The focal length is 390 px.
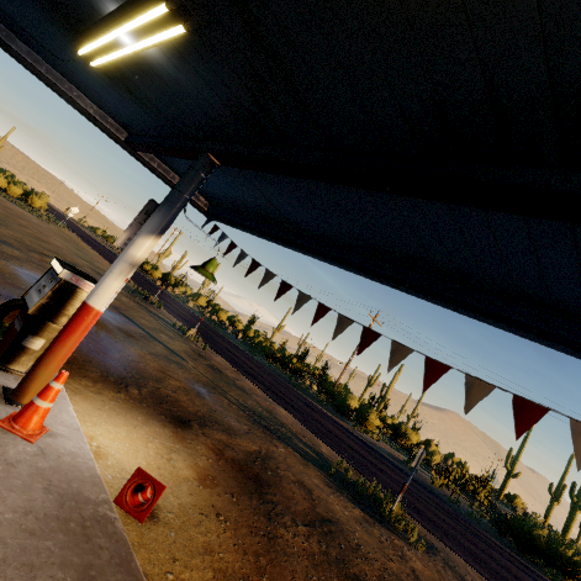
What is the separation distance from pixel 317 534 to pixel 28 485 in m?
4.75

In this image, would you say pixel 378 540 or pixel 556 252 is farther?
pixel 378 540

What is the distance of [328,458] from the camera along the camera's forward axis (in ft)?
41.6

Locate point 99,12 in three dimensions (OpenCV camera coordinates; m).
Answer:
(-2.00, -2.93, 4.05)

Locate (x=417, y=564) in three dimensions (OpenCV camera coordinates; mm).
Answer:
(2593, 5441, 8292)

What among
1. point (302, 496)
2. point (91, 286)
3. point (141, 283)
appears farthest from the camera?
point (141, 283)

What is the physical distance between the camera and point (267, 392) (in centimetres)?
1739

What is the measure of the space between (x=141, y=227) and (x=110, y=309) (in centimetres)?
1083

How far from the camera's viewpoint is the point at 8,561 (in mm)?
3142

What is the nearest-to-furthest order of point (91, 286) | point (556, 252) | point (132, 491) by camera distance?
point (556, 252) < point (132, 491) < point (91, 286)

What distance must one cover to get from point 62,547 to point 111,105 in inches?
258

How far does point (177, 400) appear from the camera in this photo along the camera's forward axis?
9471mm

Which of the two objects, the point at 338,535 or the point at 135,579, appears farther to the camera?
the point at 338,535

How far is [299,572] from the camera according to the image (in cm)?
564

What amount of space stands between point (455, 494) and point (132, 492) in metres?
24.4

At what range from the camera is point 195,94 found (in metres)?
4.45

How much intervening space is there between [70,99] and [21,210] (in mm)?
32057

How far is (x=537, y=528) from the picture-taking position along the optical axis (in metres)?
18.5

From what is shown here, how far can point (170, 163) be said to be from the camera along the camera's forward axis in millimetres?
8367

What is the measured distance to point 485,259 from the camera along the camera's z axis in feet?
12.7

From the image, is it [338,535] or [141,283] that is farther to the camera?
[141,283]

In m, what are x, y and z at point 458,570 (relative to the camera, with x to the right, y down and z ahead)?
(3.86, 6.30, 9.33)

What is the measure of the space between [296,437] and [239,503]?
653cm
